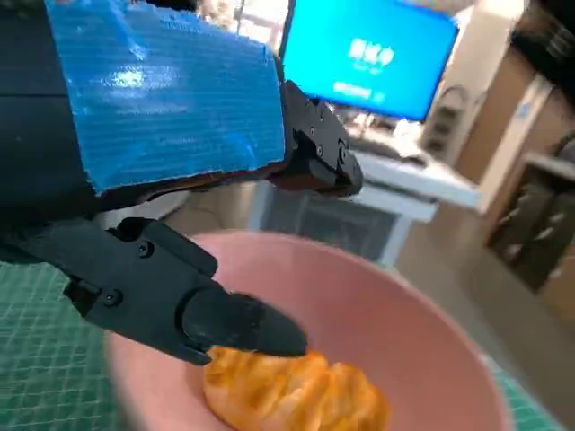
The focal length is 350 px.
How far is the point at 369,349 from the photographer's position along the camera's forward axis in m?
0.252

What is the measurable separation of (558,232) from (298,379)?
9.629ft

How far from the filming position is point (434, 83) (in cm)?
123.1

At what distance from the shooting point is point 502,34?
452.1 centimetres

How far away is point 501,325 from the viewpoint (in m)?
2.051

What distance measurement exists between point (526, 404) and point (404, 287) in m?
0.176

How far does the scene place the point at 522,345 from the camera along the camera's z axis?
6.276 feet

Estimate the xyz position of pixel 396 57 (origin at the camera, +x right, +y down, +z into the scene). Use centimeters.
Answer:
(36.9, -53.5, 117.0)

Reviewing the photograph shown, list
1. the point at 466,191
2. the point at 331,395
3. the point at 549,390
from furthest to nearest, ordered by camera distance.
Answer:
the point at 549,390 → the point at 466,191 → the point at 331,395

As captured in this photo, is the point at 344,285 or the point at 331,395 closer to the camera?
the point at 331,395

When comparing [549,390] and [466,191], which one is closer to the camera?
[466,191]

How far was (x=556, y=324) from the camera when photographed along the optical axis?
2.211 meters

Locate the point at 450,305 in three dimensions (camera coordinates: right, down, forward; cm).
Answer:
(99.1, 53.1, 211.3)

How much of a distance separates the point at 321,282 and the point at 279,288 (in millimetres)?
34

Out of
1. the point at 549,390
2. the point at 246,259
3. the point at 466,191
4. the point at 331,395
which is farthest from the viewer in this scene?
the point at 549,390

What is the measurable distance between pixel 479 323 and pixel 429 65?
1526 millimetres

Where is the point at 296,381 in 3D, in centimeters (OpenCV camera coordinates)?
(0.5, 8.8, 19.0)

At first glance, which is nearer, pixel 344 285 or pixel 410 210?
pixel 344 285

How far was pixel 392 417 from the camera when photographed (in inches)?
8.36

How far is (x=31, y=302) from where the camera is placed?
26.6 cm

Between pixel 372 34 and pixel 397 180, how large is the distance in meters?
0.487

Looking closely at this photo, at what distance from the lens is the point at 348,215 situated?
3.932ft

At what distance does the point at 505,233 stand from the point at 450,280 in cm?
102.6
